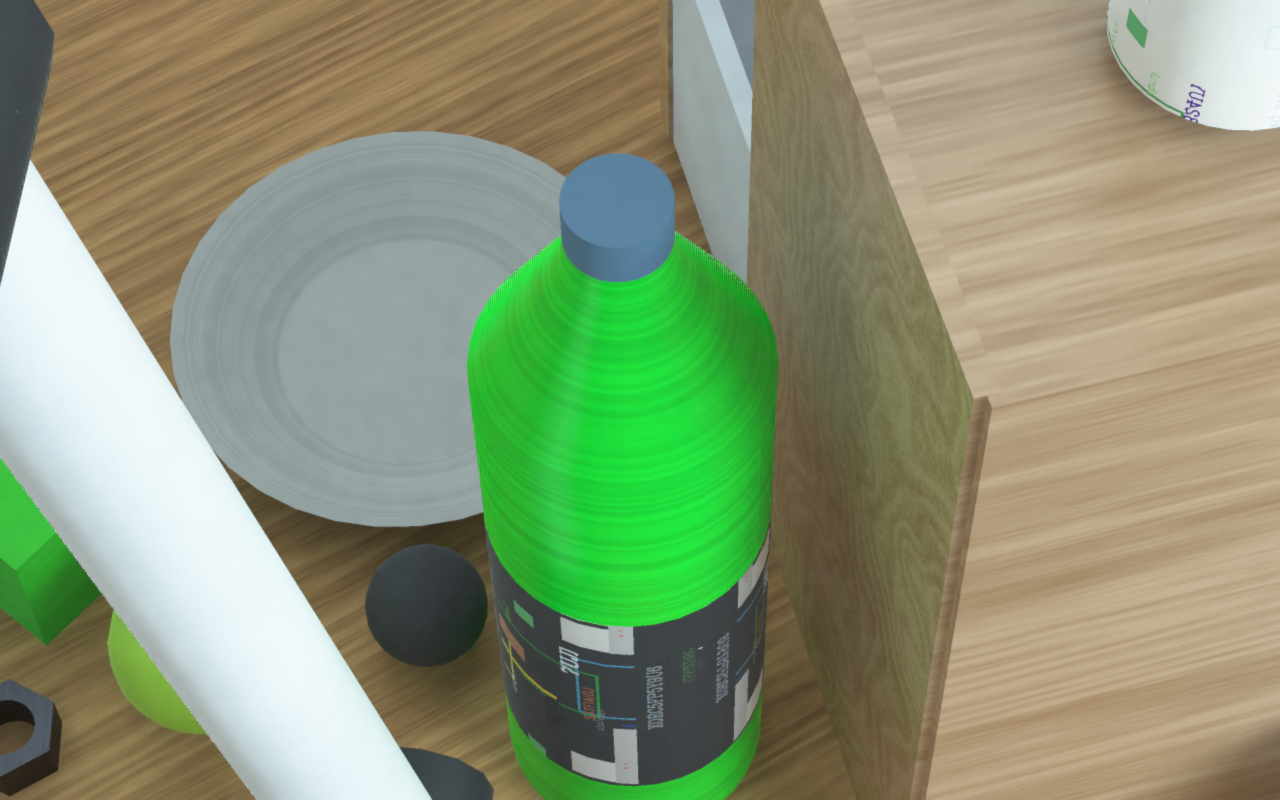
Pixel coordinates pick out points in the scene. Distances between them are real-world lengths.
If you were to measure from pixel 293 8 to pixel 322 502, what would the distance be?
245 mm

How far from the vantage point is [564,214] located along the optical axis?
757 mm

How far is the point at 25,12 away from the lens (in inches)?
22.86

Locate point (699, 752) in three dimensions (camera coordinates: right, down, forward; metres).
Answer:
(0.019, 0.115, 0.958)

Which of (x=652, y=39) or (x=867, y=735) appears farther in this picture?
(x=652, y=39)

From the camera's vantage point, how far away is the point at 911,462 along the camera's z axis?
31.24 inches

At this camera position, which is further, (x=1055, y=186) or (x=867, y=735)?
(x=867, y=735)

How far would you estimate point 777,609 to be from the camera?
1046 millimetres

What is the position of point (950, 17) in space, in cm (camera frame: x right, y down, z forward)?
(8.1, -10.0, 76.9)

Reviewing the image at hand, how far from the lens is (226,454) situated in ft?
3.463

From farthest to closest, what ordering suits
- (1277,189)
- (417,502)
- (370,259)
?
(370,259) > (417,502) > (1277,189)

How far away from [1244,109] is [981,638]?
171 mm

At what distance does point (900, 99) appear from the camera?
2.479 ft

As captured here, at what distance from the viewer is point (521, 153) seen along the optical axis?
1124 millimetres

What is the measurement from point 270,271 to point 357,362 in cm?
5.1

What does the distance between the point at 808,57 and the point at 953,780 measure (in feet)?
0.774

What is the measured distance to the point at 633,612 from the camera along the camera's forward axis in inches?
33.92
